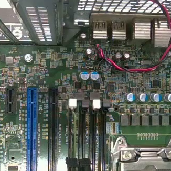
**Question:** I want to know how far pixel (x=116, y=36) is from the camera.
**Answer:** Approx. 19.9 centimetres

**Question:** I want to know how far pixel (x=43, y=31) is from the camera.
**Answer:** Approx. 15.8 centimetres

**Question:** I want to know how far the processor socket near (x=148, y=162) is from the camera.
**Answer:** Approx. 20.8 centimetres

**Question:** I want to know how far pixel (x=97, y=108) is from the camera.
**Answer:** Approx. 19.4 centimetres

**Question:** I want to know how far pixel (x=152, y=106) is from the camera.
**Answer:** Approx. 21.7 centimetres

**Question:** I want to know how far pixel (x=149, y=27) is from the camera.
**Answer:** Approx. 18.9 centimetres

